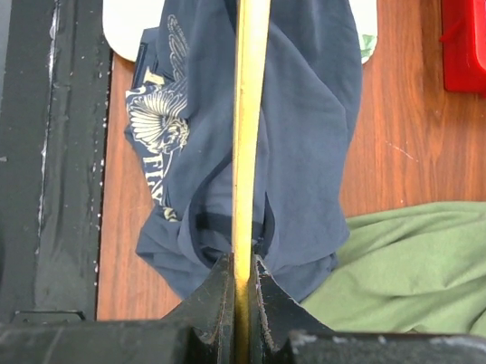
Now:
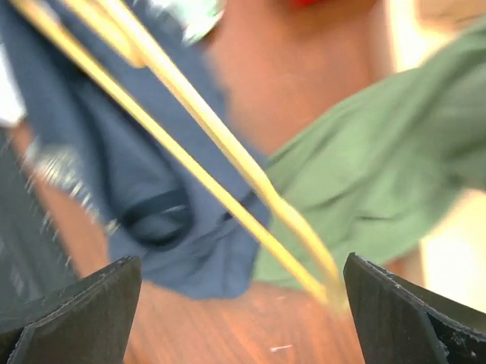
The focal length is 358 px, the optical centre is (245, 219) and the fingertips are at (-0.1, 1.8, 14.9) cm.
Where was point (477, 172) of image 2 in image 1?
out of view
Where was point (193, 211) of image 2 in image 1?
[267, 249]
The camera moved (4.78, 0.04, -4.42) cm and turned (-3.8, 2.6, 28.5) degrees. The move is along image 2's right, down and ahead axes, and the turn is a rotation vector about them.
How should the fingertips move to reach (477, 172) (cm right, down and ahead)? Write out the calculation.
Same point in image 1: out of view, so can't triangulate
Estimated depth ≈ 30.4 cm
Right of the camera ≈ 20.0 cm
Down from the camera ≈ -4.0 cm
Offset = (right, down, depth) - fingertips = (20.0, -4.0, 30.4) - (-0.1, 1.8, 14.9) = (20.1, -5.8, 15.5) cm
Between the fingers? no
